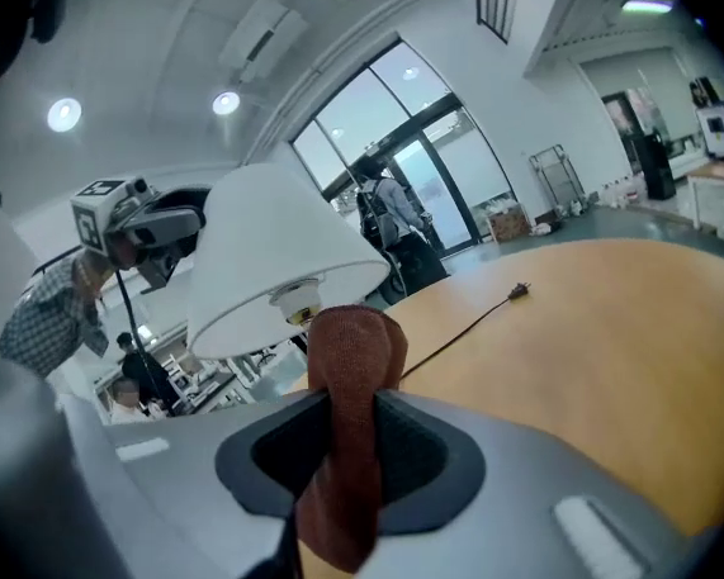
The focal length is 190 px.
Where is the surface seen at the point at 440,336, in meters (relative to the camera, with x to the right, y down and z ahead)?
(0.162, 0.095, 0.372)

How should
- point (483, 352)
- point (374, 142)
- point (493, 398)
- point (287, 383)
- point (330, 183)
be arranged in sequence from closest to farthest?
point (493, 398), point (483, 352), point (287, 383), point (374, 142), point (330, 183)

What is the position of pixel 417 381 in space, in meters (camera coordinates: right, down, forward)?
(0.093, 0.152, 0.291)

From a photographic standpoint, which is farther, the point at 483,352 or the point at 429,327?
the point at 429,327

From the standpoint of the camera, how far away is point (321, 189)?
4.212m

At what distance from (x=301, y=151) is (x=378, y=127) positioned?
6.542 ft

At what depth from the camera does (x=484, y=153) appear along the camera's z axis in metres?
2.565

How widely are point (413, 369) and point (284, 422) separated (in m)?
0.310

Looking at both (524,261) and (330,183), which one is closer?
(524,261)

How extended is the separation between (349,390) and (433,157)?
3978mm

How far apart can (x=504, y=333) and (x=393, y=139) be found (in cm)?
403.5

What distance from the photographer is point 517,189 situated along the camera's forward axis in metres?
2.458

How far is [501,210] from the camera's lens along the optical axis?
2511 millimetres

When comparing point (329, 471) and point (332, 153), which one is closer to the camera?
point (329, 471)

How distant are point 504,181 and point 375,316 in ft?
12.871

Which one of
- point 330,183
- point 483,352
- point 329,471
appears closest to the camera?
point 329,471

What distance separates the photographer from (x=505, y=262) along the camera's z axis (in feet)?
1.590

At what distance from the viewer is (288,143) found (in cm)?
392.5

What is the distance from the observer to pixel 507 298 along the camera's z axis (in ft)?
1.106

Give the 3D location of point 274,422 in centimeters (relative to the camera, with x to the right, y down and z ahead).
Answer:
(-3.3, 5.0, 5.9)

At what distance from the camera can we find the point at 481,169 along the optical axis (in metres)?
2.705

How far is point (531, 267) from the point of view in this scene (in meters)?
0.373

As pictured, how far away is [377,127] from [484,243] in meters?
2.984
